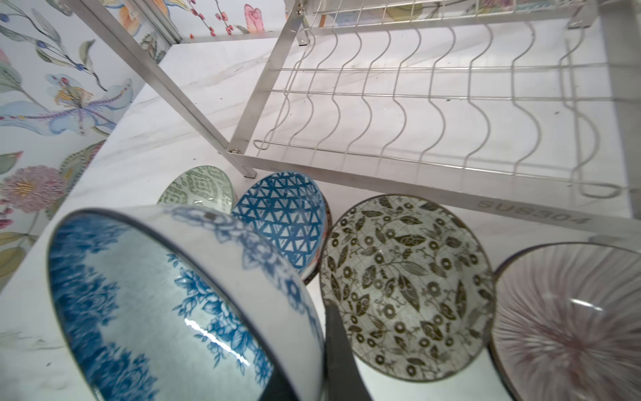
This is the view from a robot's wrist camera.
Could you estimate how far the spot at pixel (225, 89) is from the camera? 441 mm
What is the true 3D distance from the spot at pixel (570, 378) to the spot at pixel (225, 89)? 542 mm
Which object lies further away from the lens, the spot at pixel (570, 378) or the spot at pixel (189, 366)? the spot at pixel (570, 378)
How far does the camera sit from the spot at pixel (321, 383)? 66 mm
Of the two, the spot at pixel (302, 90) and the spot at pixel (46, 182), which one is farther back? the spot at pixel (46, 182)
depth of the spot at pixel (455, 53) 303 mm
